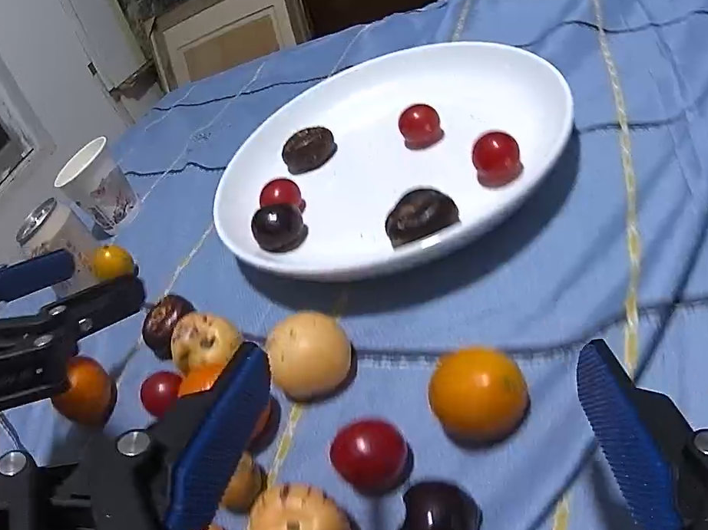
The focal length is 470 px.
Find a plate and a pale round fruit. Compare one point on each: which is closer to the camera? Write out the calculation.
Plate: pixel (480, 89), depth ≈ 36.0 cm
Pale round fruit: pixel (309, 345), depth ≈ 20.6 cm
Depths: 20.6 < 36.0
Closer to the camera: pale round fruit
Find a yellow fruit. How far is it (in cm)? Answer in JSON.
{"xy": [475, 394], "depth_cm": 16.2}
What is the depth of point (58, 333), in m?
0.13
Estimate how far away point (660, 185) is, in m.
0.23
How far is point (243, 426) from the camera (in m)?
0.09
